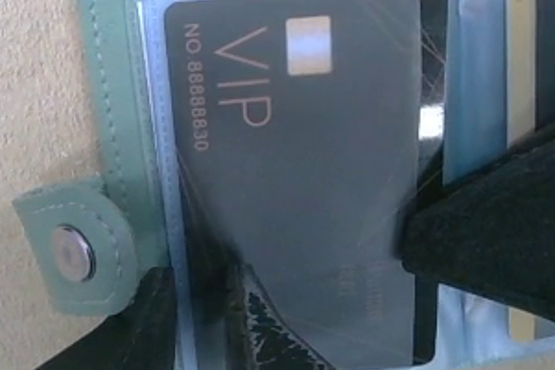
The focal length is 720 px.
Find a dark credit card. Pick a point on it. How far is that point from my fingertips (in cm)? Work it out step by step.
Where the fingertips would meet: at (200, 281), depth ≈ 14.8 cm
Dark credit card: at (307, 94), depth ≈ 14.4 cm
Forward = object depth - fingertip depth = 14.4 - 14.8 = -0.4 cm
Right of the fingertips ≈ 2.2 cm
Down from the fingertips ≈ -3.8 cm
Distance = √(forward² + right² + down²) = √((-0.4)² + 2.2² + (-3.8)²) = 4.4 cm
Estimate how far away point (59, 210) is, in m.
0.14
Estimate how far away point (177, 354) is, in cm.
15.8
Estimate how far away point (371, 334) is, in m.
0.16
